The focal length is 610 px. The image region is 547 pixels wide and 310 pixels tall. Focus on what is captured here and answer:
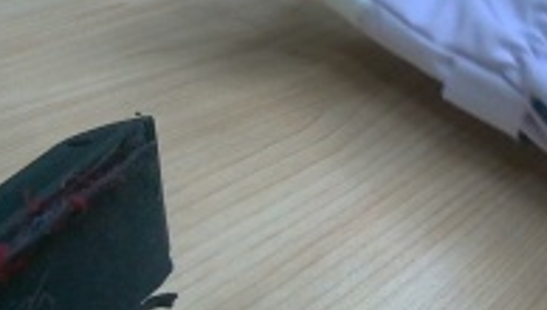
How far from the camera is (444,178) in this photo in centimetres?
19.9

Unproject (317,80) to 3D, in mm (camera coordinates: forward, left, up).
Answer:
(259, -19, 31)

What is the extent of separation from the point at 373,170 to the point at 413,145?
2.0 cm

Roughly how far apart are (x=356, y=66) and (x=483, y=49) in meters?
0.096

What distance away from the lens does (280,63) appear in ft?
0.897

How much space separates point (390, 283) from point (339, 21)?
172mm

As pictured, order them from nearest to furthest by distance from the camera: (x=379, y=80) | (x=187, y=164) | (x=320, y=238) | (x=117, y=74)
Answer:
(x=320, y=238) < (x=187, y=164) < (x=379, y=80) < (x=117, y=74)

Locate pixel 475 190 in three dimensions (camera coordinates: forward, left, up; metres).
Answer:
(0.193, -0.066, -0.012)

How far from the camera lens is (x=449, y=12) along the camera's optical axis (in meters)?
0.186

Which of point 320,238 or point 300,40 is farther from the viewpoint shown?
point 300,40

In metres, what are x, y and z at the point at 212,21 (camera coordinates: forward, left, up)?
(0.315, 0.029, 0.067)

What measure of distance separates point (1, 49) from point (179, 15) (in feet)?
0.262

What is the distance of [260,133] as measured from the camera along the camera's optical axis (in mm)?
231

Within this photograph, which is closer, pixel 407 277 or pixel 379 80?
pixel 407 277

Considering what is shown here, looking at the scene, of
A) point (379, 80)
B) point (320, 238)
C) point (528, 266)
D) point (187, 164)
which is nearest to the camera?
point (528, 266)

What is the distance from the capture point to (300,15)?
312 millimetres

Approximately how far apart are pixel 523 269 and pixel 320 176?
0.242ft

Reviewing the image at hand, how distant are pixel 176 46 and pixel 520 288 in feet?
0.641

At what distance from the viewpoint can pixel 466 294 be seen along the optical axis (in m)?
0.160

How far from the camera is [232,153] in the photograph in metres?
0.223

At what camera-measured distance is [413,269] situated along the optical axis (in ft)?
0.556

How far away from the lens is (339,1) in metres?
0.207

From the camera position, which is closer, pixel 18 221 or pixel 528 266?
pixel 18 221
